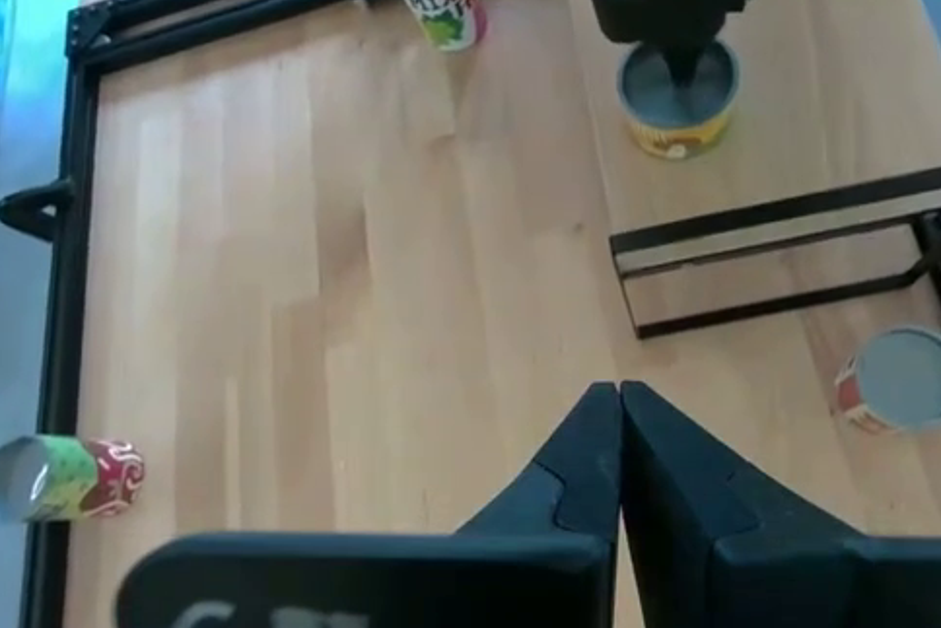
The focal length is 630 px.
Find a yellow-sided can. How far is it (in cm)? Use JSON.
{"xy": [675, 115], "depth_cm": 33.4}
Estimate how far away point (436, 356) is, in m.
0.51
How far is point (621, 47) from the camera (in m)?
0.39
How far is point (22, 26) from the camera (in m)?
2.03
